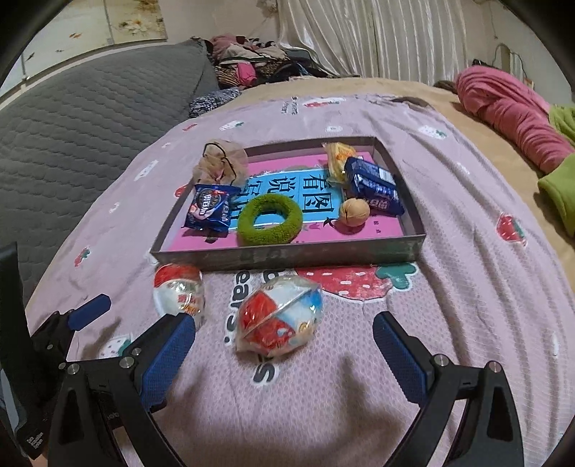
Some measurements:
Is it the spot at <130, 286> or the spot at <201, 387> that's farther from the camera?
the spot at <130, 286>

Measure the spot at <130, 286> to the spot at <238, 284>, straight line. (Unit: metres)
0.156 m

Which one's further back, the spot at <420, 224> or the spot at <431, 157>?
the spot at <431, 157>

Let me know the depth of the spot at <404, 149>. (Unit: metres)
0.313 m

